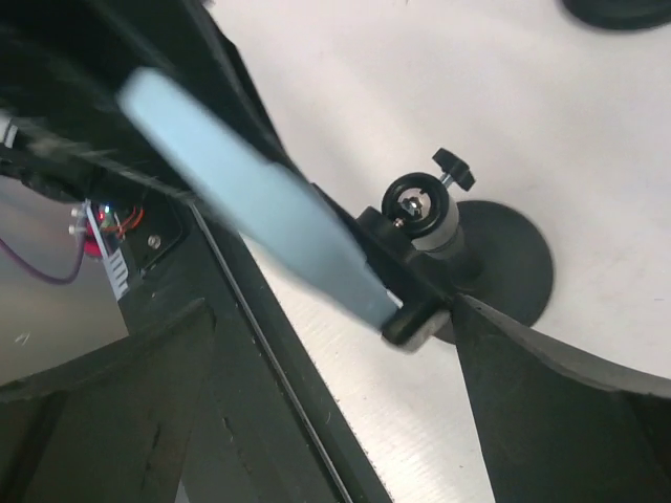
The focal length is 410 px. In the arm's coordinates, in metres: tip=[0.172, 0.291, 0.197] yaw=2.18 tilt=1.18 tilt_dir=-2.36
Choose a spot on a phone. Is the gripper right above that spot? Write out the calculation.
Phone: pixel (253, 204)
Going straight down, the gripper lands at: (430, 336)
Error right in the picture ≈ 0.013 m (measured in the arm's xy plane; from this camera angle, the point appears left of the landing spot)
Error up in the picture ≈ 0.010 m
Picture right, in the arm's axes = (cos(yaw), sin(yaw)) = (cos(2.18), sin(2.18)) = (-0.572, 0.820)
Picture up, in the arm's axes = (-sin(yaw), cos(yaw)) = (-0.820, -0.572)
Move = error right × picture right + error up × picture up = 0.013 × (-0.572, 0.820) + 0.010 × (-0.820, -0.572) = (-0.016, 0.005) m
Target = tip + move = (0.172, 0.291) + (-0.016, 0.005) = (0.156, 0.296) m
Distance to move = √((-0.016)² + 0.005²) = 0.017 m
Lined up (within 0.02 m)? 0.017 < 0.02, so yes
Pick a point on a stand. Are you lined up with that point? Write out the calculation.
Stand: pixel (418, 210)
Going straight down, the gripper lands at: (430, 336)
Error right in the picture ≈ 0.030 m (measured in the arm's xy plane; from this camera angle, the point appears left of the landing spot)
Error up in the picture ≈ 0.039 m
Picture right, in the arm's axes = (cos(yaw), sin(yaw)) = (cos(2.18), sin(2.18)) = (-0.572, 0.820)
Picture up, in the arm's axes = (-sin(yaw), cos(yaw)) = (-0.820, -0.572)
Move = error right × picture right + error up × picture up = 0.030 × (-0.572, 0.820) + 0.039 × (-0.820, -0.572) = (-0.049, 0.002) m
Target = tip + move = (0.172, 0.291) + (-0.049, 0.002) = (0.123, 0.293) m
Distance to move = √((-0.049)² + 0.002²) = 0.049 m
Lined up (within 0.02 m)? 0.049 ≥ 0.02, so no
